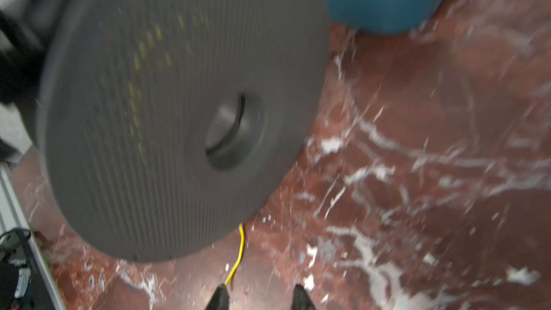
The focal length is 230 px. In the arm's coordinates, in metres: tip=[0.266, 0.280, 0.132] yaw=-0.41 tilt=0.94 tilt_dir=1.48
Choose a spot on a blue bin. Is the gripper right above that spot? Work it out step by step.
Blue bin: pixel (385, 8)
Where the gripper would land: (310, 279)
Offset right in the picture ≈ 0.099 m
Offset up in the picture ≈ 0.218 m
Picture right, in the arm's axes = (cos(yaw), sin(yaw)) = (cos(-0.41), sin(-0.41)) = (0.917, -0.399)
Picture up, in the arm's axes = (-sin(yaw), cos(yaw)) = (0.399, 0.917)
Move = offset right × picture right + offset up × picture up = 0.099 × (0.917, -0.399) + 0.218 × (0.399, 0.917) = (0.178, 0.160) m
Goal = tip + move = (0.266, 0.280) + (0.178, 0.160) = (0.444, 0.440) m
Distance to move = √(0.178² + 0.160²) = 0.239 m
Lined up (within 0.02 m)? 0.239 ≥ 0.02, so no
